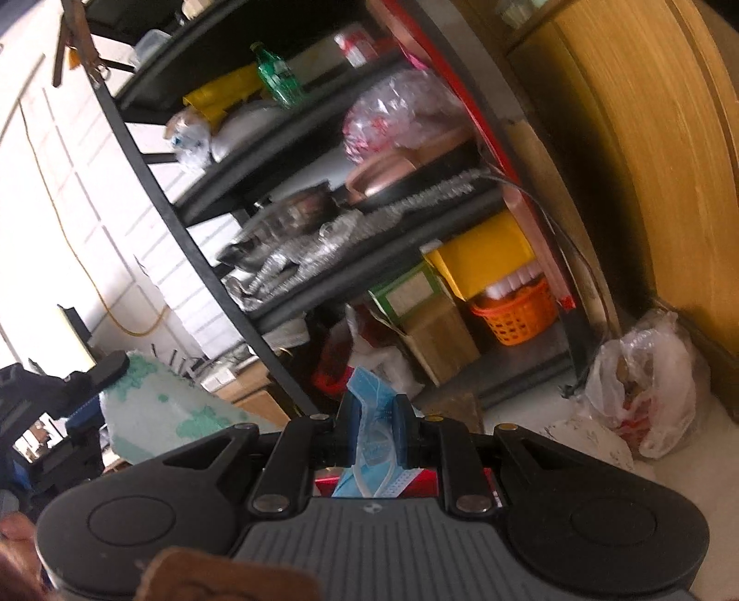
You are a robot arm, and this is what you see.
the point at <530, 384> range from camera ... 65.8 centimetres
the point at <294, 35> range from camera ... 58.0 centimetres
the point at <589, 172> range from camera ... 61.4 centimetres
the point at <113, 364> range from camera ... 14.9 centimetres
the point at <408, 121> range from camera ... 45.9 centimetres
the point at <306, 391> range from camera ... 69.3 centimetres
